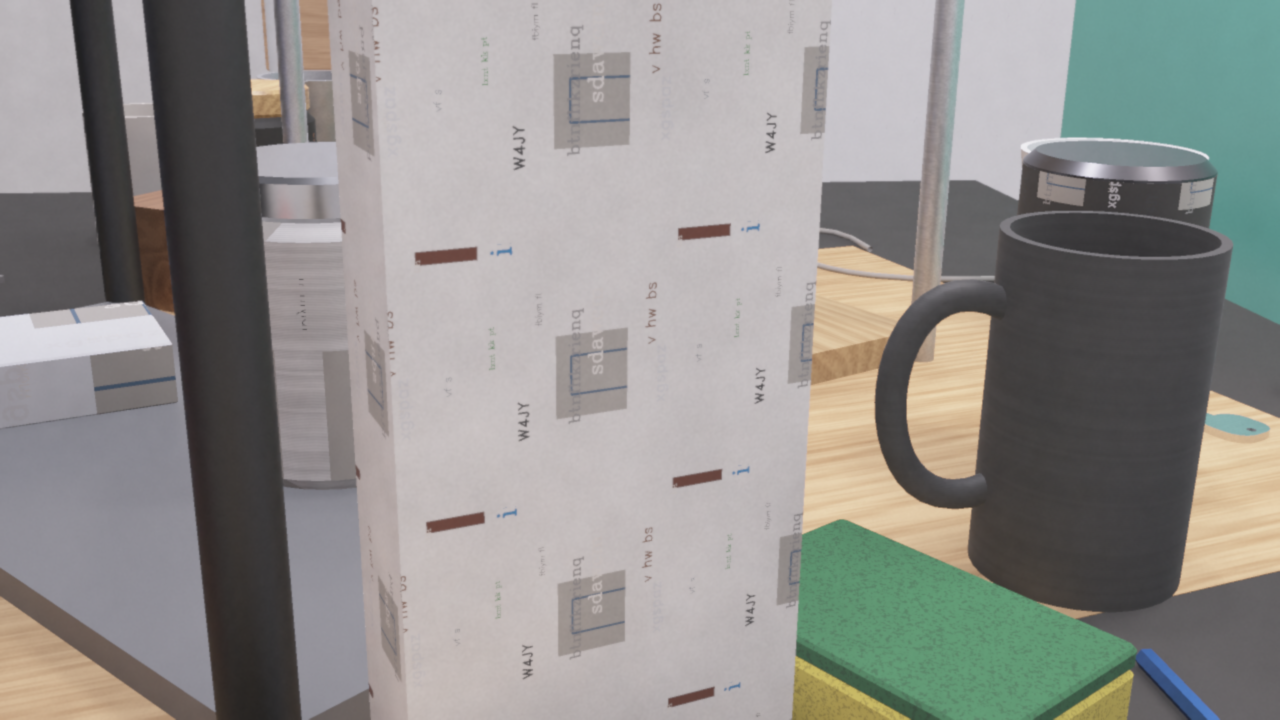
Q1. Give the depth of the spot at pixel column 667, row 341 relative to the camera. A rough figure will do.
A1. 260mm.

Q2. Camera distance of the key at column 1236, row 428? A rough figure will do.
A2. Close to 539mm.

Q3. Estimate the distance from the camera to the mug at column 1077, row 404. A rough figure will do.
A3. 380mm.

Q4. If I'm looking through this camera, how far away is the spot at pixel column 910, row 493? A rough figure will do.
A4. About 413mm from the camera.

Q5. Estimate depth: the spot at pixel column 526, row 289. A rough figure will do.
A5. Around 244mm.

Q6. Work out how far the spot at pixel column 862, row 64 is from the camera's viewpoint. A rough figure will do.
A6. That's 3031mm.

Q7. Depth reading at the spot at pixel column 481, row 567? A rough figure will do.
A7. 257mm.

